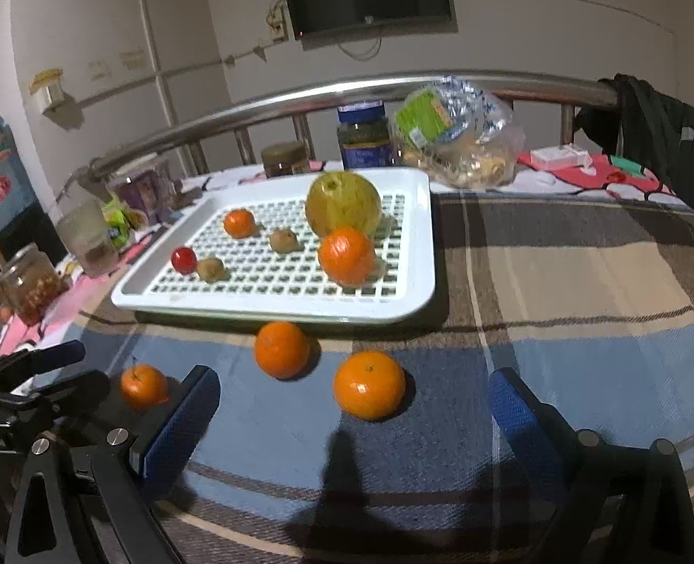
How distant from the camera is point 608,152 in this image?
0.49m

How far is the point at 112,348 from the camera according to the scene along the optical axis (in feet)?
0.85

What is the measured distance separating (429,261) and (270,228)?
0.21 metres

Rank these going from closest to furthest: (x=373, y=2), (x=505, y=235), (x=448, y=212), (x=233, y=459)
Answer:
(x=233, y=459) < (x=505, y=235) < (x=448, y=212) < (x=373, y=2)

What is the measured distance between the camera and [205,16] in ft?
3.84

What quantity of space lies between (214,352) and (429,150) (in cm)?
35.2

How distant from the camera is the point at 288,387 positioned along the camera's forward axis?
0.21 meters

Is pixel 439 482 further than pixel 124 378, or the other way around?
pixel 124 378

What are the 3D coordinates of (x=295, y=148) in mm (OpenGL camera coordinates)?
(-78, 201, -452)

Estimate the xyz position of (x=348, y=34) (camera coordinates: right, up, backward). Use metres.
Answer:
(0.005, 1.213, -1.238)

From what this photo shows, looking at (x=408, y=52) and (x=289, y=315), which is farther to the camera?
(x=408, y=52)

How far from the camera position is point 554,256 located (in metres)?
0.26

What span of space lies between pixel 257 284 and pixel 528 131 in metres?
1.63

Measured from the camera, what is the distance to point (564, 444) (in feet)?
0.20

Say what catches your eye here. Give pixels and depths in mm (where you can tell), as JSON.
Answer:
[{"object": "black bag", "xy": [667, 136]}, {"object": "big yellow-green fruit", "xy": [344, 204], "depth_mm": 267}, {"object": "red tomato", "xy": [184, 259], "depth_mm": 308}, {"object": "snack bag", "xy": [457, 136], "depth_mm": 366}, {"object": "white slotted tray", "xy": [421, 261], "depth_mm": 234}, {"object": "orange", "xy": [369, 386], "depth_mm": 166}]

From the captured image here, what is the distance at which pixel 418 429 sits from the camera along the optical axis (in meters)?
0.17

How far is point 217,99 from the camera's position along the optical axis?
4.769ft

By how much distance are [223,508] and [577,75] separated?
1912mm
